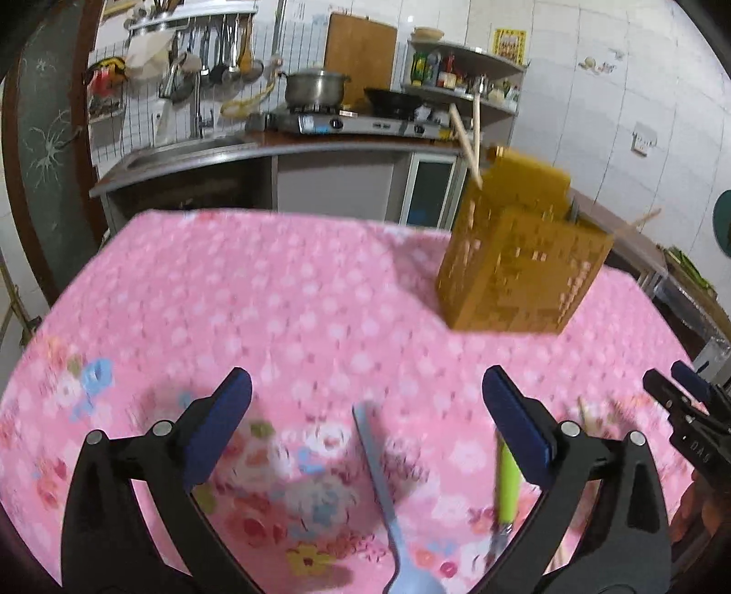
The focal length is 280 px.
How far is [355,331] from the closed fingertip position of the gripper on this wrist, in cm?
11.0

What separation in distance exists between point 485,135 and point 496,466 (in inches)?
78.16

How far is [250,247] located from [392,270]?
0.17 metres

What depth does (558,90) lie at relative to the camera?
3.384ft

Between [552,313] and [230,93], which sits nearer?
[552,313]

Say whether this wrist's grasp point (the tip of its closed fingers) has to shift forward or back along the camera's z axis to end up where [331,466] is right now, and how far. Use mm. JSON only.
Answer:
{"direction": "forward", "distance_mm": 19}

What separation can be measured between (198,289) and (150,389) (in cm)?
11.8

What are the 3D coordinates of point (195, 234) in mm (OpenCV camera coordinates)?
(-228, -77, 327)

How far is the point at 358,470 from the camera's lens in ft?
0.49

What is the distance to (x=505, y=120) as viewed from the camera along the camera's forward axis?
141.6 centimetres

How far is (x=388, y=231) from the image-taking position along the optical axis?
385 mm

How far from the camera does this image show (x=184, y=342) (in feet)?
0.65

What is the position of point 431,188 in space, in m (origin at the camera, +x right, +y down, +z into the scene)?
(0.323, -0.497, 1.286)

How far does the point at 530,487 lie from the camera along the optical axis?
140 millimetres

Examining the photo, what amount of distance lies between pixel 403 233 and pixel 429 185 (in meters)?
1.01

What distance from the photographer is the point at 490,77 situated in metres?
1.29

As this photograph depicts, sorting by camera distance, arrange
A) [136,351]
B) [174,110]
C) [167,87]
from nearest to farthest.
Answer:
[136,351]
[167,87]
[174,110]

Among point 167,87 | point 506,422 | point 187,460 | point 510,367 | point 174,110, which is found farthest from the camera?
point 174,110

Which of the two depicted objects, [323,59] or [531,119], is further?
[531,119]

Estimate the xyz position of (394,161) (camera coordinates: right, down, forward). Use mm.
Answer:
(129, -569, 1141)

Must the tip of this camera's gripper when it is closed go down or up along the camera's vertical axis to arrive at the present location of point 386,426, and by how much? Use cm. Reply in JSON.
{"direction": "down", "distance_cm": 5.7}

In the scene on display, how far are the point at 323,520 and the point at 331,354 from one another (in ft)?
0.41

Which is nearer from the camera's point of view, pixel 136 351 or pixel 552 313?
pixel 136 351

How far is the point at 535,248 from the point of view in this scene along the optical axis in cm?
19.9

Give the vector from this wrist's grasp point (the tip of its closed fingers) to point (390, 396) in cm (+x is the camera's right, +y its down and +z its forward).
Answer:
(1.9, 4.2, 6.5)

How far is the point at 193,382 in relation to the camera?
0.17m

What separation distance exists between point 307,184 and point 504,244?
92.3 cm
